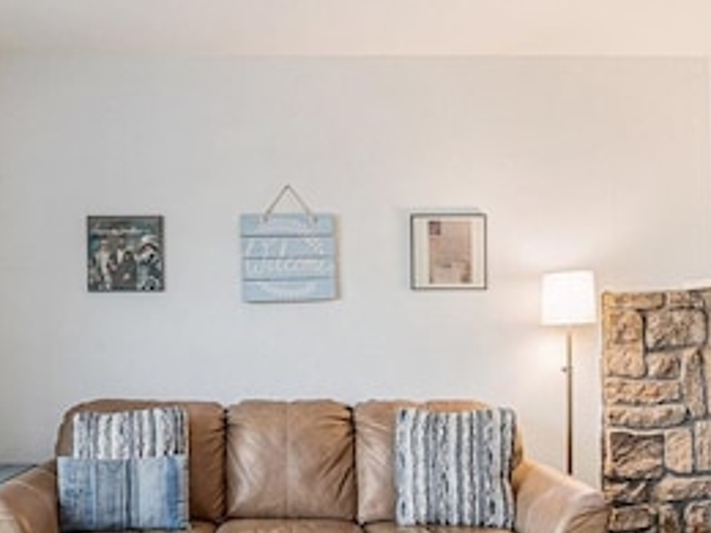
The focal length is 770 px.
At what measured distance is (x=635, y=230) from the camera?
379 centimetres

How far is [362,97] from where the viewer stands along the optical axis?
3661 mm

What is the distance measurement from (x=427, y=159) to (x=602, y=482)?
1.67m

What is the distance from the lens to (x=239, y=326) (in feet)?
11.4

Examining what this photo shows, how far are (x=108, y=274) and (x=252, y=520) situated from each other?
130 cm

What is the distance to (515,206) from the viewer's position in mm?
3703

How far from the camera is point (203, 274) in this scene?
348cm

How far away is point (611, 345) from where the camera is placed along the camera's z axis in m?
3.64

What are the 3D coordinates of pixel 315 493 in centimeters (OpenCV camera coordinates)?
(-17, 93, 306)

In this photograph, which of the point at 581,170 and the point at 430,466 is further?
the point at 581,170

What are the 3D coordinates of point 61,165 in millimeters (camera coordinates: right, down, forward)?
(-1357, -456, 3453)

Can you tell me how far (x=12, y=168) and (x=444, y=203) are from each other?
6.50 feet

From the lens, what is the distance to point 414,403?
3398mm

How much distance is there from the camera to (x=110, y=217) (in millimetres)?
3440

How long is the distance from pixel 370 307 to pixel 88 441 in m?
1.40

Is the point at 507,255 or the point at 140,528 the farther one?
the point at 507,255

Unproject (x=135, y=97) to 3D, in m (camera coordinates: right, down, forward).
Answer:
(-1.02, -0.76, 3.53)

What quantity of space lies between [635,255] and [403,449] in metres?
1.52

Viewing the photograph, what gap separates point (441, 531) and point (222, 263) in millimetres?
1510

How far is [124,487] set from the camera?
8.94 ft

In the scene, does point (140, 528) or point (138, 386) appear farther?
point (138, 386)
